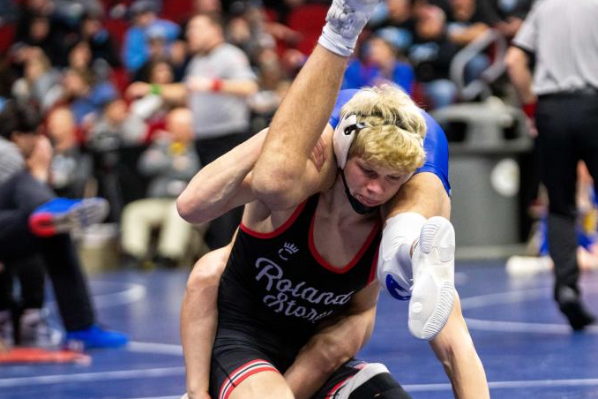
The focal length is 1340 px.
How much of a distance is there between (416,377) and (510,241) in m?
6.68

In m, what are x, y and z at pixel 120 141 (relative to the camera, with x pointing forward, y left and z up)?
(14.07, 1.87, 0.60)

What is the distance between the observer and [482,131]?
469 inches

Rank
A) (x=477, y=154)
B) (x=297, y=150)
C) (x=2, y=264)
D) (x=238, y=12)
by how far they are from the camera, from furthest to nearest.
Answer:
(x=238, y=12) > (x=477, y=154) > (x=2, y=264) > (x=297, y=150)

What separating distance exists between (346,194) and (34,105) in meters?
4.24

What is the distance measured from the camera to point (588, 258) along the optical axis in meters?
10.8

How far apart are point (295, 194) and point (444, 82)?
945 cm

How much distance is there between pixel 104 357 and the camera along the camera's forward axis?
6752 mm

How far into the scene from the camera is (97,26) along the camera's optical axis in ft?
53.6

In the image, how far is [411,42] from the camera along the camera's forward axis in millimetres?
13485

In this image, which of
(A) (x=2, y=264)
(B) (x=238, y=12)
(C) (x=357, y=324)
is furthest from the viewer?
(B) (x=238, y=12)

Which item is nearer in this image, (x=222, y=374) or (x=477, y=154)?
(x=222, y=374)

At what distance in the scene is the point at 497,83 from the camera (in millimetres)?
12828

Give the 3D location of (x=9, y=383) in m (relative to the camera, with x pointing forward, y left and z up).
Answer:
(6.05, 1.30, -0.83)

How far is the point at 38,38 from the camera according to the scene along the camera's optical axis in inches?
659

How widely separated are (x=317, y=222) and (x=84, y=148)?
1085 cm

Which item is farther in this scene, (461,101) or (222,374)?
(461,101)

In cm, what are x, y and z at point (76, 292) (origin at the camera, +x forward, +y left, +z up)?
(701, 116, -49)

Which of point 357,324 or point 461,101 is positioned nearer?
point 357,324

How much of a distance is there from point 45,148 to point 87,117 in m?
7.73

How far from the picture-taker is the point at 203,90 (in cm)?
918

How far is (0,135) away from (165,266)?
5740 mm

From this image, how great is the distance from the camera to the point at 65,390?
5.71 m
